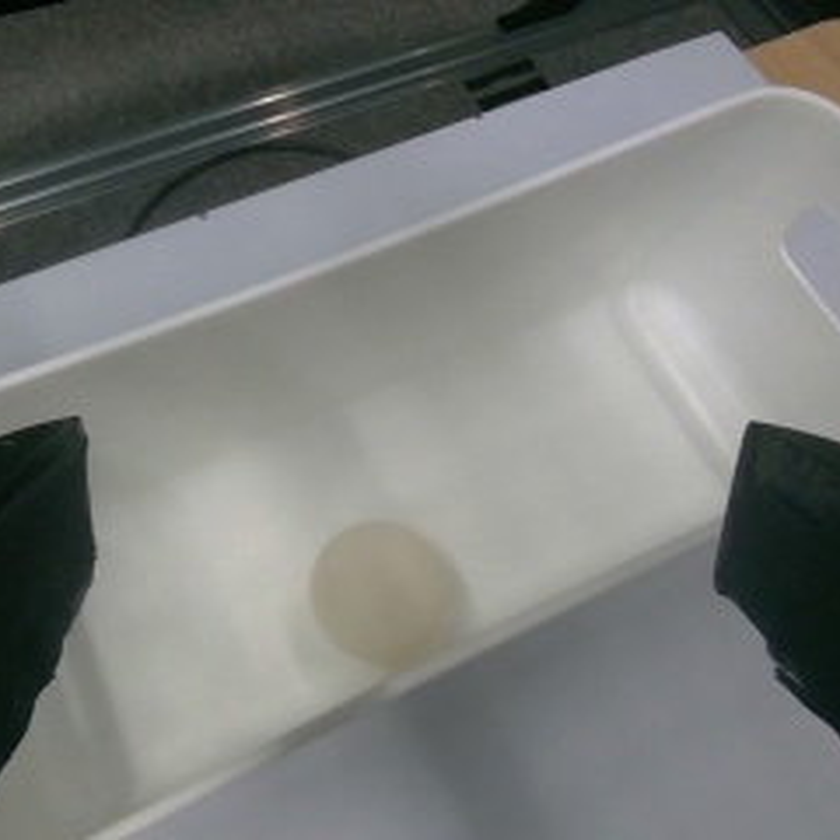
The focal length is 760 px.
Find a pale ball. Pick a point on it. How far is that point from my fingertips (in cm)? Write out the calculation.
Where the fingertips would meet: at (387, 463), depth ~ 11.2 cm
Pale ball: at (386, 589), depth ~ 24.4 cm
Forward = object depth - fingertip depth = 24.4 - 11.2 = 13.2 cm
Right of the fingertips ~ 1.0 cm
Down from the fingertips ~ 4.8 cm
Straight-line distance = sqrt(forward**2 + right**2 + down**2) = sqrt(13.2**2 + 1.0**2 + 4.8**2) = 14.1 cm
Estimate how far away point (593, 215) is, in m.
0.22
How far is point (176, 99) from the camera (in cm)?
121.4
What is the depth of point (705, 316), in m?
0.27
